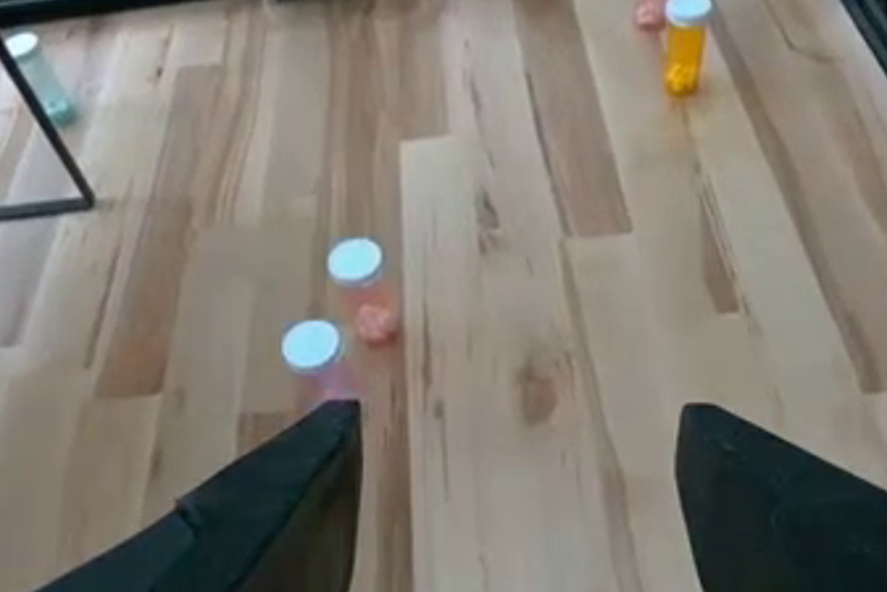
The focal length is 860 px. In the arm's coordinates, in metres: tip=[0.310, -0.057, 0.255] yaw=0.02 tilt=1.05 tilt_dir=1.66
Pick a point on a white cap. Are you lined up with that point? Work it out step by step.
White cap: pixel (314, 338)
Spot straight below the gripper: below the picture
Offset right in the picture ≈ -0.101 m
Offset up in the picture ≈ 0.178 m
Picture right, in the arm's axes = (cos(yaw), sin(yaw)) = (cos(0.02), sin(0.02)) = (1.000, 0.020)
Picture up, in the arm's axes = (-sin(yaw), cos(yaw)) = (-0.020, 1.000)
Move = offset right × picture right + offset up × picture up = -0.101 × (1.000, 0.020) + 0.178 × (-0.020, 1.000) = (-0.105, 0.176) m
Target = tip + move = (0.310, -0.057) + (-0.105, 0.176) = (0.205, 0.119) m
Length of the move = √((-0.105)² + 0.176²) = 0.205 m
Lined up (within 0.02 m)? 0.205 ≥ 0.02, so no
